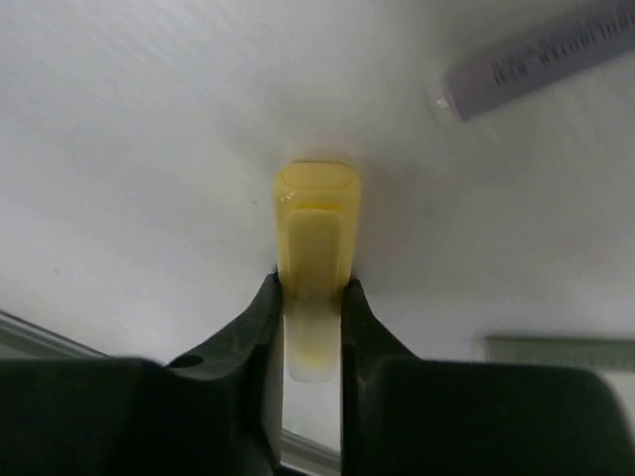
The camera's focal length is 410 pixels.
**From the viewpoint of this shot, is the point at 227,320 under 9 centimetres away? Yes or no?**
no

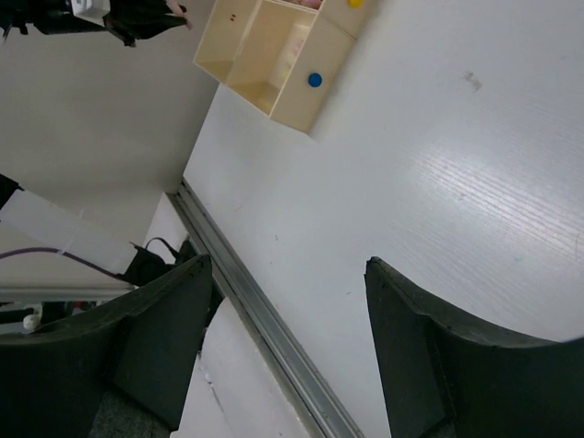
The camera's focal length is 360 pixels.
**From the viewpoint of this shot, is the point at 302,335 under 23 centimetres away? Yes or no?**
no

